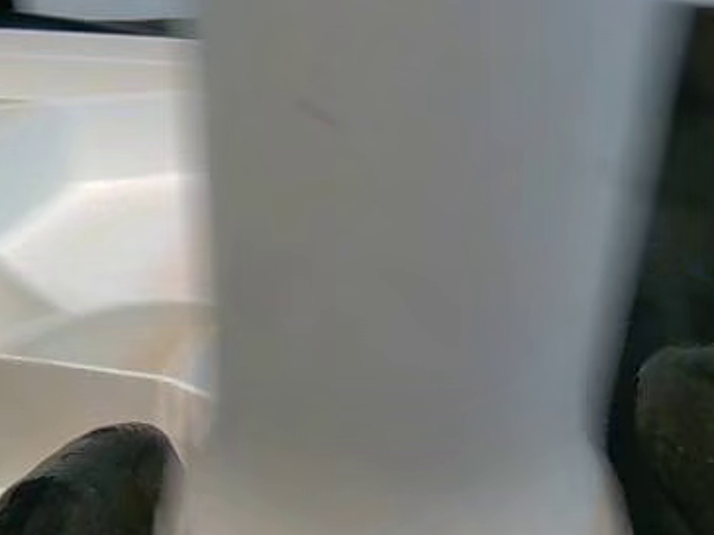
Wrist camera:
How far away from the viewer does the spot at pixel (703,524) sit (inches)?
~3.3 in
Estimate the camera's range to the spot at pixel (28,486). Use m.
~0.072 m
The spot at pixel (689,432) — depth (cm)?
~8.1 cm
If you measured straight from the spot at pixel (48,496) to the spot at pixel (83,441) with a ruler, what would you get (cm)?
~1.8 cm
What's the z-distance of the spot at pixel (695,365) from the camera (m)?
~0.083 m
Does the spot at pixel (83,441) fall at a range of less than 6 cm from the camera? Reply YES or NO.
NO
